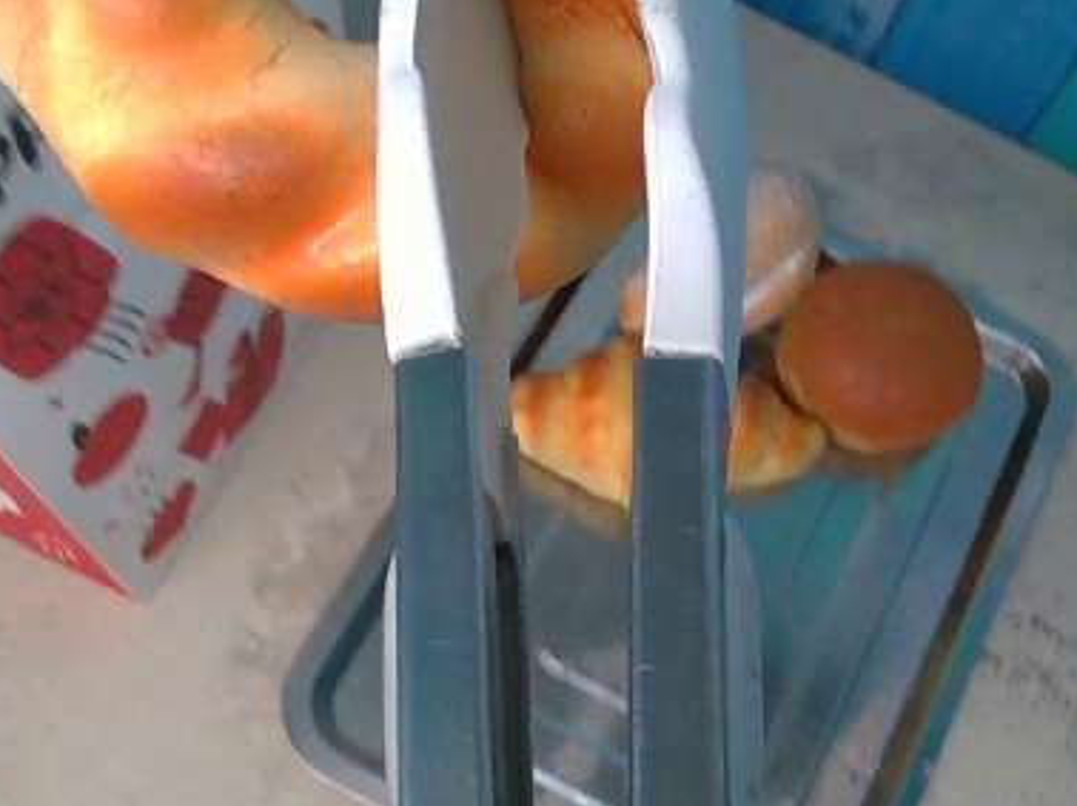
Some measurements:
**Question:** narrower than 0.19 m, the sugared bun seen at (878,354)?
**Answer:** yes

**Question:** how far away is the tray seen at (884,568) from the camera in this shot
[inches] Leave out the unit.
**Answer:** 20

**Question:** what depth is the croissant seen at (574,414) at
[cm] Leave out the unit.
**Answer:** 48

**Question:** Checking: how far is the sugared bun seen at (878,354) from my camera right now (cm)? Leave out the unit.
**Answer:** 50

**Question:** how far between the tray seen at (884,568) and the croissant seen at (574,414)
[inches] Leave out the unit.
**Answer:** 6

